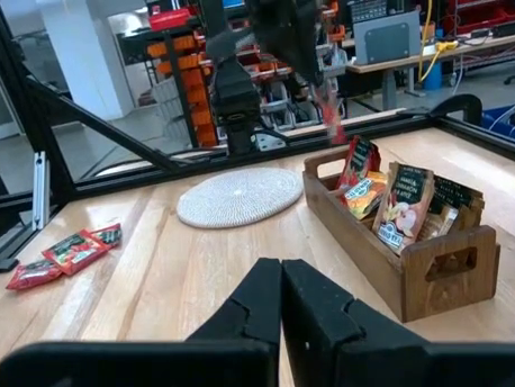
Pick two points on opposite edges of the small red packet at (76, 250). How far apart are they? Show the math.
Actual size: about 6.2 cm
Edge pixels: (55, 265), (94, 238)
Size in the image = sqrt((94 - 55)^2 + (265 - 238)^2) = 47 px
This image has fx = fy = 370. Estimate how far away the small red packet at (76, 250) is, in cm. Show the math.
Depth = focal length * actual size / size in the image = 370 * 6.2 / 47 = 48.8 cm
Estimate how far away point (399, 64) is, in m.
1.914
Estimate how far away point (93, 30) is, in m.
4.188
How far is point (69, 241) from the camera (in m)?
0.518
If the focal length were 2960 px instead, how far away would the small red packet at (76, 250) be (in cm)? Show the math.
Depth = focal length * actual size / size in the image = 2960 * 6.2 / 47 = 390.5 cm
